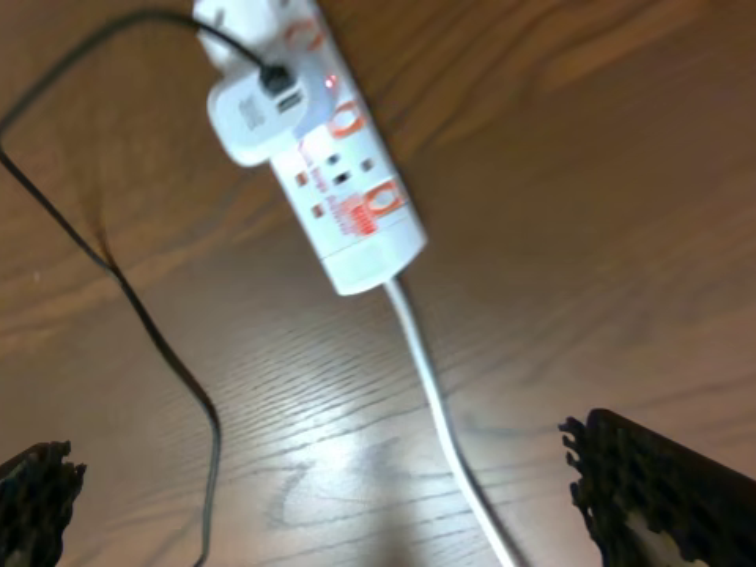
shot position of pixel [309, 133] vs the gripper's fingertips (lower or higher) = higher
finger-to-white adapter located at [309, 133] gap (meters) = 0.24
